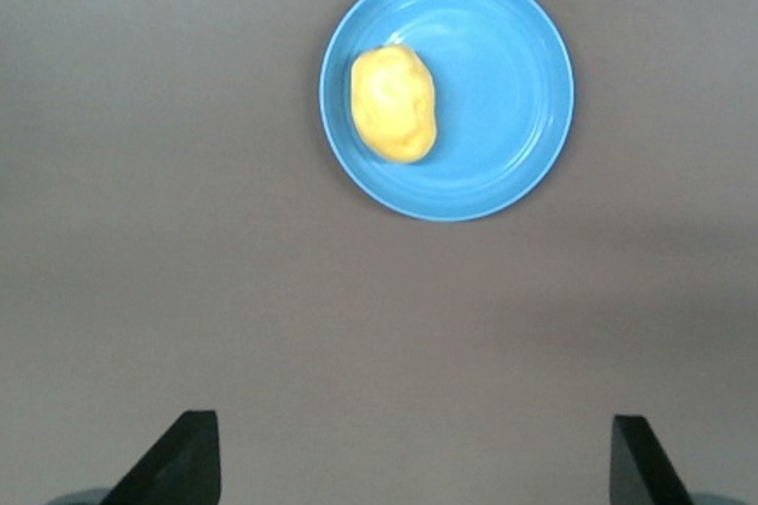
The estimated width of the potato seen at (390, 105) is 6.3 centimetres.
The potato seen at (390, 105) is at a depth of 49.1 centimetres.
